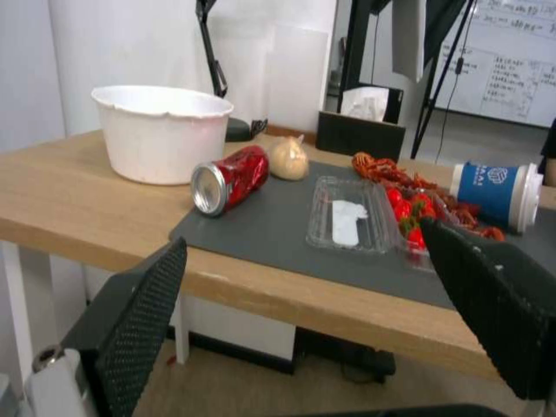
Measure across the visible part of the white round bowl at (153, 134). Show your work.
Actual size: about 18.5 cm
Edges: (103, 131), (224, 140)
Size in the image = sqrt((224 - 103)^2 + (140 - 131)^2) = 121 px
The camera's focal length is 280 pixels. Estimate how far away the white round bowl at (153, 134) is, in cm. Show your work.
Distance from the camera = focal length * actual size / size in the image = 280 * 18.5 / 121 = 42.8 cm
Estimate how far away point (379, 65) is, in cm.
255.7
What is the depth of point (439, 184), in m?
0.67
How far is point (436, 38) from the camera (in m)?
1.24
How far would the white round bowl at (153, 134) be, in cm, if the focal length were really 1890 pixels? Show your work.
Distance from the camera = focal length * actual size / size in the image = 1890 * 18.5 / 121 = 289.0 cm
